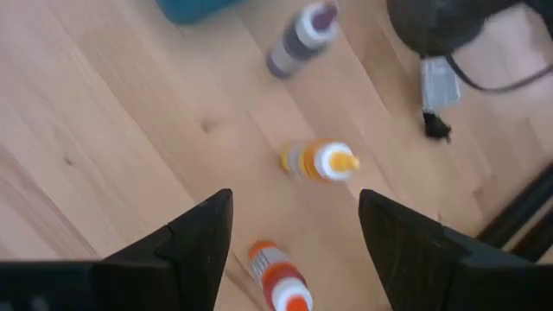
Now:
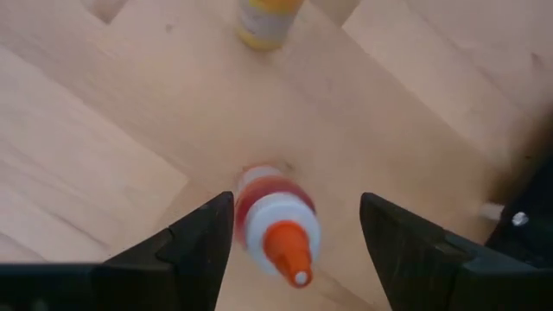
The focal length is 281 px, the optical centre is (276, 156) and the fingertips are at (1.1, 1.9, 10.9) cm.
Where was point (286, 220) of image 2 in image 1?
[294, 295]
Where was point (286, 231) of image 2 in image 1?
[296, 304]
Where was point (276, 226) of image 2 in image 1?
[290, 300]
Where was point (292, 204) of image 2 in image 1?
[294, 281]
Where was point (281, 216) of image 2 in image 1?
[291, 290]
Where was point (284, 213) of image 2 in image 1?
[292, 288]
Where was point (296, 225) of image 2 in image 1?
[301, 299]
